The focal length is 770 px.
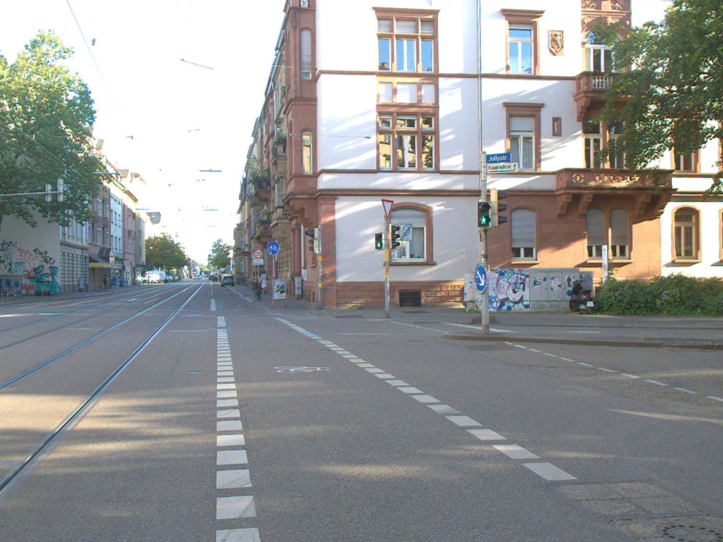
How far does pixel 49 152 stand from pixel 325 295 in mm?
34108

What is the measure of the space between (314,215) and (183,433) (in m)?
27.4

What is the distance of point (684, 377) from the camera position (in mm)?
11464

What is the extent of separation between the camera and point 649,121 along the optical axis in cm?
2858

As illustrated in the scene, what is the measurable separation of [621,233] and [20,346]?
27.0 meters

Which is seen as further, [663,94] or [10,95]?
[10,95]

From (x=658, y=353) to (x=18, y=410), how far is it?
11097 mm

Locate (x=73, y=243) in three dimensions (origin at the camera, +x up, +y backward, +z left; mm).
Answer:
(2449, -71507, 26943)

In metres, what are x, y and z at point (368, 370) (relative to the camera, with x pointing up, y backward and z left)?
(-1.48, -12.14, -0.11)

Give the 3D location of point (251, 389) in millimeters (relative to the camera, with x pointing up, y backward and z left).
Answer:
(-1453, -9947, 1416)

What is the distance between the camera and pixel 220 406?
882cm

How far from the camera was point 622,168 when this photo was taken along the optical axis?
3416 centimetres

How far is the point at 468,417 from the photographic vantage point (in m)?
8.18

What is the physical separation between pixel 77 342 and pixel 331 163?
16.7 meters

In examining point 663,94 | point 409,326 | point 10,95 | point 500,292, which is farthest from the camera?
point 10,95

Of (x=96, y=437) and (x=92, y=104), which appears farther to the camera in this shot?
(x=92, y=104)

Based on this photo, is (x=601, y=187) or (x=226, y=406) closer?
(x=226, y=406)

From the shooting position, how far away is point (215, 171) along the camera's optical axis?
57.4 meters

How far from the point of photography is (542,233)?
34.6 meters

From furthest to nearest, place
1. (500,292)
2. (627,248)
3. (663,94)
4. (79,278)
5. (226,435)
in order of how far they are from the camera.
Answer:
(79,278) → (627,248) → (663,94) → (500,292) → (226,435)

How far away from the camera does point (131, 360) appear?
14.4 m

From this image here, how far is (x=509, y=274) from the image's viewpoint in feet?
97.8

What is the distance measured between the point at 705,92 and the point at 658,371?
1614cm
